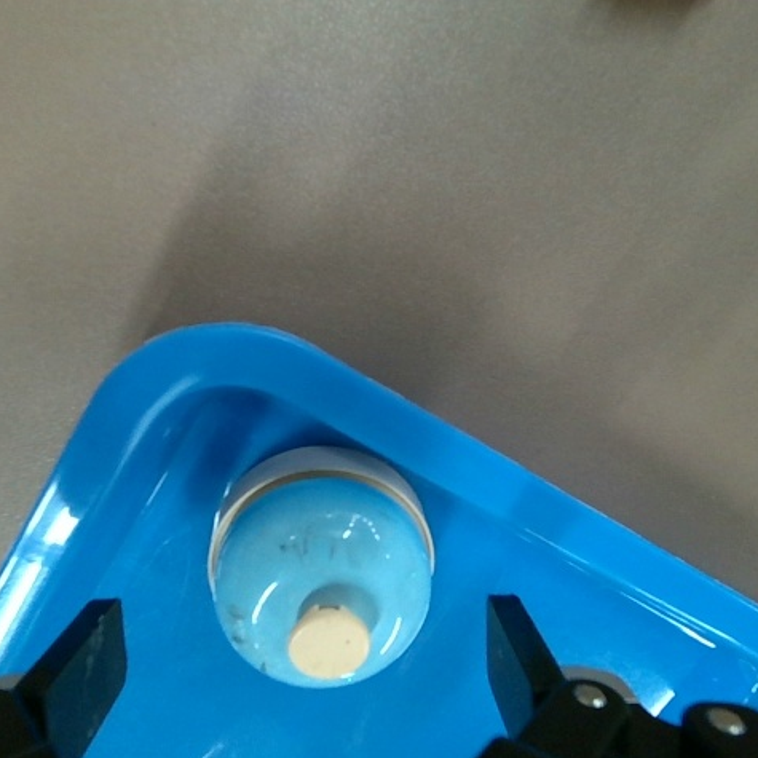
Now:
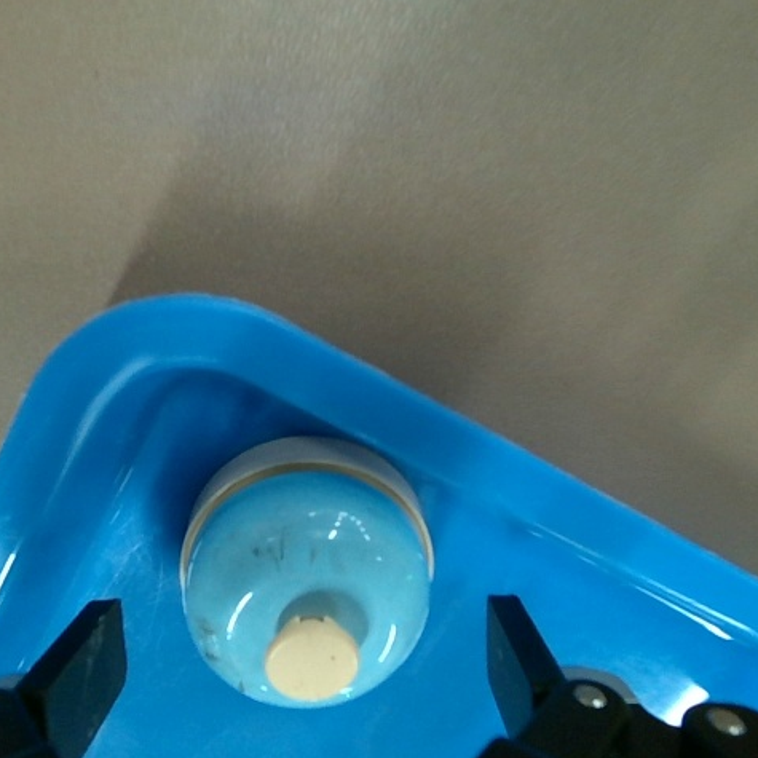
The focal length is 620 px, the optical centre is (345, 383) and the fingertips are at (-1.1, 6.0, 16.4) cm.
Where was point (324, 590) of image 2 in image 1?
[341, 583]
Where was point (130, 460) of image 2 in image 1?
[166, 464]
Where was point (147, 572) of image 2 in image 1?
[175, 564]
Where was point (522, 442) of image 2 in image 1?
[515, 455]
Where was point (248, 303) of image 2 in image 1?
[283, 332]
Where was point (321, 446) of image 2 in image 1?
[339, 455]
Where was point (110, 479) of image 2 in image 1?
[148, 481]
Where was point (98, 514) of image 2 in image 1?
[135, 512]
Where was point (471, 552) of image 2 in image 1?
[468, 552]
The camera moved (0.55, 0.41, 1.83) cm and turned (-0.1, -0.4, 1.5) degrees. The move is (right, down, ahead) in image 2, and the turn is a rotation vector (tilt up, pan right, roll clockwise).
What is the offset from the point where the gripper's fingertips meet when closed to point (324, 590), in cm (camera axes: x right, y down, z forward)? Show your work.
Match in image 1: (341, 583)
Lens distortion: small
Corrected for the turn = (341, 583) rotated by (0.1, 0.4, -1.5) degrees = (351, 582)
Shift in x = 351 − 324 = 27 px
Pixels from centre = 351 − 345 = 6 px
Depth = (focal length × move right − pixels from centre × move ahead) ÷ shift = (620 × 0.55 − 6 × 1.83) ÷ 27 = (341 − 10.98) ÷ 27 = 330.02 ÷ 27 = 12.2 cm
Right of the camera = (x − centre x) × depth ÷ focal length = (324 − 345) × 12.2 ÷ 620 = -0.4 cm
Down from the camera = (y − centre y) × depth ÷ focal length = (590 − 383) × 12.2 ÷ 620 = 4.1 cm
Offset = (right, down, depth) − fingertips = (-0.4, 4.1, 12.2) − (-1.1, 6.0, 16.4) = (0.7, -1.9, -4.2) cm
Between the fingers? no
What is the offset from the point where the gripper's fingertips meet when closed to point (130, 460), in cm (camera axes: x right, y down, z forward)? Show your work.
Match in image 1: (166, 464)
Lens distortion: small
Corrected for the turn = (166, 464) rotated by (0.1, 0.4, -1.5) degrees = (173, 467)
Shift in x = 173 − 130 = 43 px
Pixels from centre = 173 − 345 = -172 px
Depth = (focal length × move right − pixels from centre × move ahead) ÷ shift = (620 × 0.55 − (-172) × 1.83) ÷ 43 = (341 − (-314.76)) ÷ 43 = 655.76 ÷ 43 = 15.3 cm
Right of the camera = (x − centre x) × depth ÷ focal length = (130 − 345) × 15.3 ÷ 620 = -5.3 cm
Down from the camera = (y − centre y) × depth ÷ focal length = (460 − 383) × 15.3 ÷ 620 = 1.9 cm
Offset = (right, down, depth) − fingertips = (-5.3, 1.9, 15.3) − (-1.1, 6.0, 16.4) = (-4.2, -4.1, -1.1) cm
Between the fingers? no
